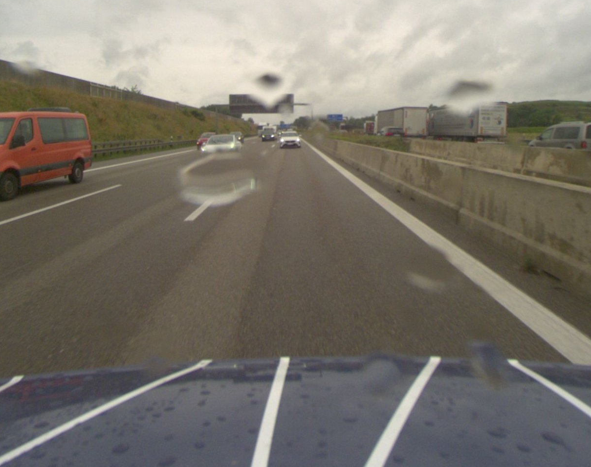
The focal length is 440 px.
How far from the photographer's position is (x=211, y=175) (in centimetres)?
1677

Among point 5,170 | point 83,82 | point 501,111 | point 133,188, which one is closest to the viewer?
point 5,170

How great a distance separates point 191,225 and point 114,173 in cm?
1243

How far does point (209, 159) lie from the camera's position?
74.4 ft

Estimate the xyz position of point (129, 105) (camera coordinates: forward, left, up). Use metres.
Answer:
(57.87, 22.75, 17.36)

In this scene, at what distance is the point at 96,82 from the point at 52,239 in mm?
54722

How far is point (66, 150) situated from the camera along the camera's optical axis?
13.4 meters

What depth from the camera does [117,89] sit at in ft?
196

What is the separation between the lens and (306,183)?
13712 mm

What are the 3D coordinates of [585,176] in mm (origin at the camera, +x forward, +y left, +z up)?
(9917, -6365, 1306)

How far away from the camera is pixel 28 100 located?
113 ft

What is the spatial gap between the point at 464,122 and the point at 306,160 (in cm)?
2383

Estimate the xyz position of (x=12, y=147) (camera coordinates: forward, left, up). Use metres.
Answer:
(10.92, 7.21, 2.19)

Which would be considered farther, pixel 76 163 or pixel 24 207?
pixel 76 163

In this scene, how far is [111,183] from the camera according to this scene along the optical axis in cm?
1509

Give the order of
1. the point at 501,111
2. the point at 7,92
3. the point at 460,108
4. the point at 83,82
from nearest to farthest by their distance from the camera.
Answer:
the point at 7,92 → the point at 501,111 → the point at 460,108 → the point at 83,82

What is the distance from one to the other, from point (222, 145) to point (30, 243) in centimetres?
1696

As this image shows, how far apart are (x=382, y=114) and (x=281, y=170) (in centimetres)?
4211

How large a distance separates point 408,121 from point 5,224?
40.5m

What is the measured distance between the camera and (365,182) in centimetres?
1364

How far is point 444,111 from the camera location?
45546 millimetres

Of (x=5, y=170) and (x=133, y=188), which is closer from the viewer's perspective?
(x=5, y=170)

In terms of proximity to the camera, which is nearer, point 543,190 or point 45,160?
point 543,190
